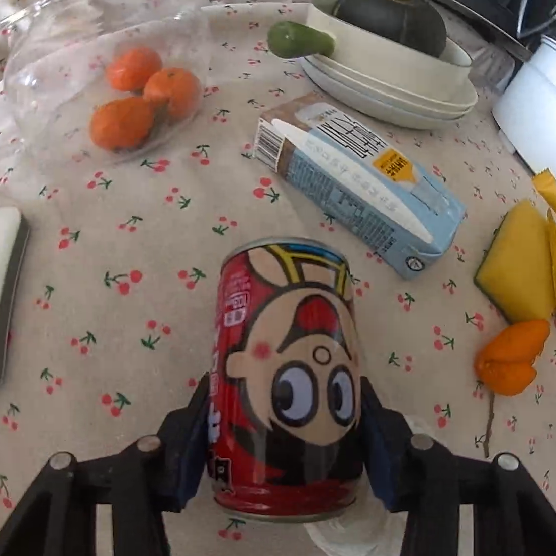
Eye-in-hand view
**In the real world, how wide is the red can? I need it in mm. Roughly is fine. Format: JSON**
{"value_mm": 47}

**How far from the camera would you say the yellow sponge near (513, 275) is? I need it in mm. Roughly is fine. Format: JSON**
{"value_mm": 154}

